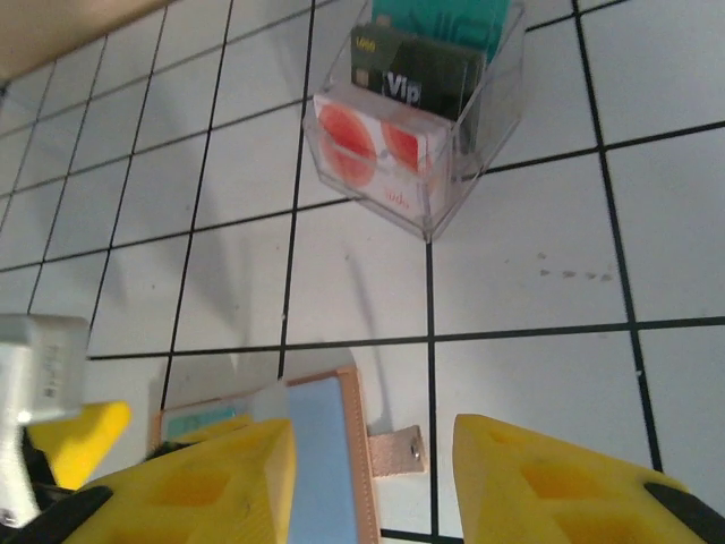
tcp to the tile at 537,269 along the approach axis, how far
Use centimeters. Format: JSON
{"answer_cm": 14.9}

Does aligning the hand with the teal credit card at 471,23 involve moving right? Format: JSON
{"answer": true}

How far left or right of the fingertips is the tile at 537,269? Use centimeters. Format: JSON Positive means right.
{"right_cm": 9.1}

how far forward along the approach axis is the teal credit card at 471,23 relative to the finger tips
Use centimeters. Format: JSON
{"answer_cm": 20.0}

